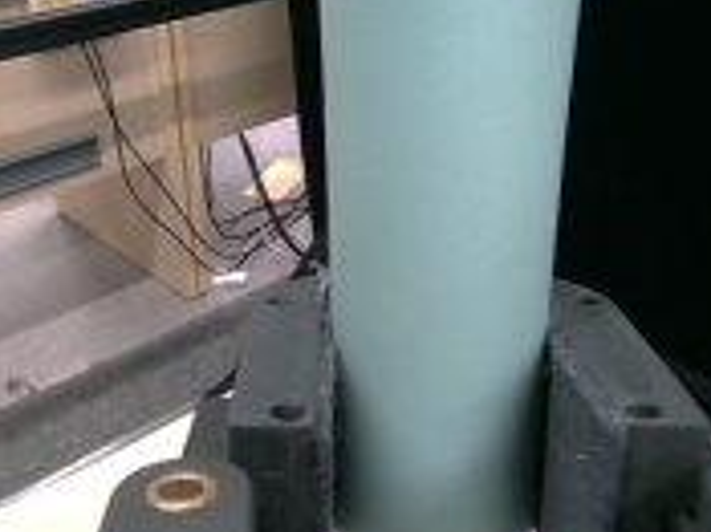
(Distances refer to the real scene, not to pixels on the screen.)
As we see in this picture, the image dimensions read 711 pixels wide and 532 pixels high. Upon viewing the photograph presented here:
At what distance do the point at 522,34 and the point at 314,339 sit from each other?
0.036 metres

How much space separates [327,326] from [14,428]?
148.6cm

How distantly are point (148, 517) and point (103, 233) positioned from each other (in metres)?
1.938

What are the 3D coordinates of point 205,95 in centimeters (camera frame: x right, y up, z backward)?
(-27.6, 31.1, -162.3)

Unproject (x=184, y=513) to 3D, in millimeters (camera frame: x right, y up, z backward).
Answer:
(-13, -19, -68)

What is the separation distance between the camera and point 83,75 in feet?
4.741

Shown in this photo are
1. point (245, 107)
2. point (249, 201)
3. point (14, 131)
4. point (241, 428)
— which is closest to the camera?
point (241, 428)

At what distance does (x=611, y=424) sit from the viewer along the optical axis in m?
0.078

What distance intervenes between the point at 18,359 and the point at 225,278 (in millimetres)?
441

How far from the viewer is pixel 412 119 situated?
80 mm

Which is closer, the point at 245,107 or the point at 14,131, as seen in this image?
the point at 14,131

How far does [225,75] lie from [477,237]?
161.0 cm

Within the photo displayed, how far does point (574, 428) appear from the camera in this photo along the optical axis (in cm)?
8.6

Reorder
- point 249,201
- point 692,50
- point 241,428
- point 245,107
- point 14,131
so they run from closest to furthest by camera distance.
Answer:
point 241,428
point 692,50
point 14,131
point 245,107
point 249,201

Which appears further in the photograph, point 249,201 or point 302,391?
point 249,201

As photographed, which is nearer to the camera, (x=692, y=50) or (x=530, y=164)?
(x=530, y=164)

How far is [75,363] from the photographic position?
159.2cm

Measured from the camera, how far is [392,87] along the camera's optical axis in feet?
0.260

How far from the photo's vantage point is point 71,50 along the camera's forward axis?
1.415 m

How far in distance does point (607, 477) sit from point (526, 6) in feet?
0.137

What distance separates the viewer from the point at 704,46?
0.614 meters

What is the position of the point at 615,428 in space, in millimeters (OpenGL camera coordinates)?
(22, -14, -76)

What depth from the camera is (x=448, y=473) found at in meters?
0.090
